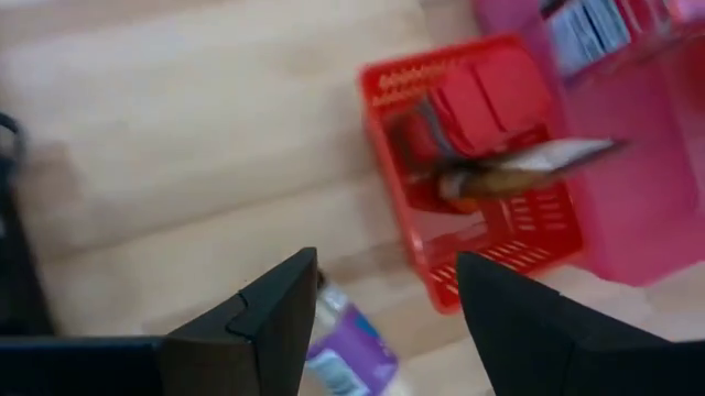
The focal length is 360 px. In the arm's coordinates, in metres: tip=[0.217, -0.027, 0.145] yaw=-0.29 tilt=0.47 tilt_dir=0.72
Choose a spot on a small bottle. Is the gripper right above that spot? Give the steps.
Small bottle: pixel (350, 361)
Where the gripper would land: (316, 237)
Gap right in the image ≈ 0.014 m
Gap up in the image ≈ -0.070 m
Image right, in the arm's axes = (cos(yaw), sin(yaw)) = (cos(-0.29), sin(-0.29)) = (0.958, -0.286)
Image up, in the arm's axes = (-sin(yaw), cos(yaw)) = (0.286, 0.958)
Move = gap right × image right + gap up × image up = 0.014 × (0.958, -0.286) + (-0.070) × (0.286, 0.958) = (-0.007, -0.071) m
Goal = tip + move = (0.217, -0.027) + (-0.007, -0.071) = (0.210, -0.098) m
Length of the move = √((-0.007)² + (-0.071)²) = 0.071 m
Lined up (within 0.02 m)? 0.071 ≥ 0.02, so no
